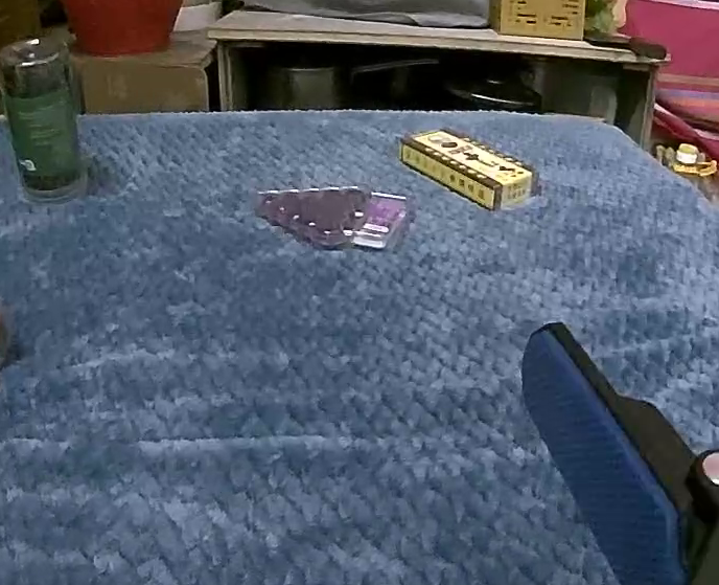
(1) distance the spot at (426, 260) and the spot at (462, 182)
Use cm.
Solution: 12.1 cm.
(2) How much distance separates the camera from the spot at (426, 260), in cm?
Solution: 43.0 cm.
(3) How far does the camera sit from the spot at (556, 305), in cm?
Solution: 38.5 cm.
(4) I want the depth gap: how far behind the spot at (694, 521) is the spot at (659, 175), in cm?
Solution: 48.6 cm.
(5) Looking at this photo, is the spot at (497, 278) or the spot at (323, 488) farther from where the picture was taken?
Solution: The spot at (497, 278).
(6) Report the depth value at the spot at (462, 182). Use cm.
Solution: 52.2 cm.
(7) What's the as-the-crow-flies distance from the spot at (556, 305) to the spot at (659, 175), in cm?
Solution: 26.3 cm.
